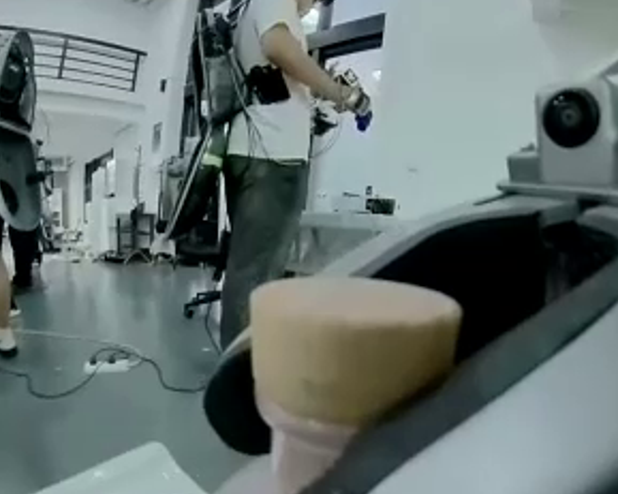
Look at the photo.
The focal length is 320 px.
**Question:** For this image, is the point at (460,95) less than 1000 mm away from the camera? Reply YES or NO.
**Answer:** NO

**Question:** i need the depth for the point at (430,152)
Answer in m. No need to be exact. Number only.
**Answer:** 2.48

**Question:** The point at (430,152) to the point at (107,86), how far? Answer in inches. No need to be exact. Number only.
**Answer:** 217

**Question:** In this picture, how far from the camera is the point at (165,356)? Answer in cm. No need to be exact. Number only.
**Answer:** 155

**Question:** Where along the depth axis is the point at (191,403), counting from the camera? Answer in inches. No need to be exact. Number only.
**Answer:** 45

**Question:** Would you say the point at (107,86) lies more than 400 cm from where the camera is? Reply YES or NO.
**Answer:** YES

